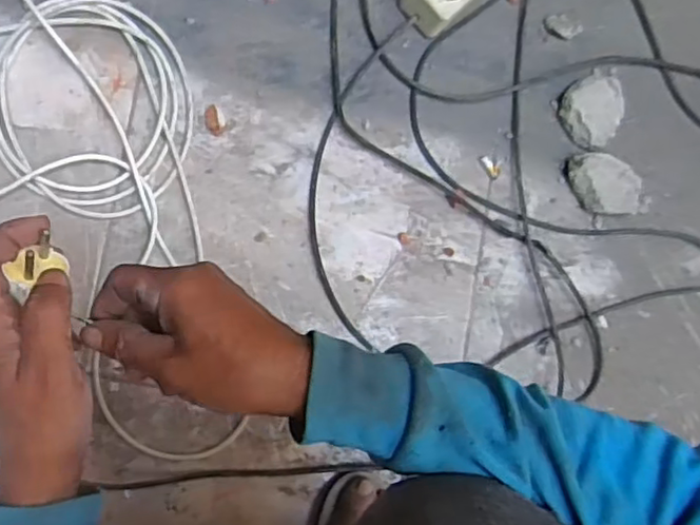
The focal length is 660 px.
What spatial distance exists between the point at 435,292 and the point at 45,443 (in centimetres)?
51.1

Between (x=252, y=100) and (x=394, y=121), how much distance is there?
158mm

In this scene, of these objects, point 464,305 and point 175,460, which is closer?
point 175,460

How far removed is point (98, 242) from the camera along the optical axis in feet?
2.074

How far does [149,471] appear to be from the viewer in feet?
2.018

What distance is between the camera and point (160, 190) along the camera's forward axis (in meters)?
0.660

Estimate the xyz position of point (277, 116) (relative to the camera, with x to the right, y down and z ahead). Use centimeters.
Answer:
(-8.3, -15.3, 72.0)

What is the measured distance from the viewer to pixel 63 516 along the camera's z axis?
0.310 metres

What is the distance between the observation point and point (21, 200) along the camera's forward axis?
1.993 feet

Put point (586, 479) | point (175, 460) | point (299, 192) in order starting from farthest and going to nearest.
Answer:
point (299, 192), point (175, 460), point (586, 479)

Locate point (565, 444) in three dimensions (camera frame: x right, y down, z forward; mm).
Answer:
(101, 90, 341)

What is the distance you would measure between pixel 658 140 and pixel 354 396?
696 millimetres

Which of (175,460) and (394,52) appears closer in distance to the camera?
(175,460)

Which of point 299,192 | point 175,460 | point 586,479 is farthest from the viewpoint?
point 299,192

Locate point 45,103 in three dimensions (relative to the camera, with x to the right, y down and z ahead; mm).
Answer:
(-305, -158, 632)

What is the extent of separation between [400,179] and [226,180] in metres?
0.190

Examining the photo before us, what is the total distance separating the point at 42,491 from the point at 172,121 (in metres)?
0.457

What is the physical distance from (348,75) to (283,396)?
1.634 ft

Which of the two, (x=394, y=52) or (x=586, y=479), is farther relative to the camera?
(x=394, y=52)

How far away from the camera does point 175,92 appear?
68.0 cm

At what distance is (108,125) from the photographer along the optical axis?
654 mm

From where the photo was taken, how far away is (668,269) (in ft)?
2.818

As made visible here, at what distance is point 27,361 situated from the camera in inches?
11.64
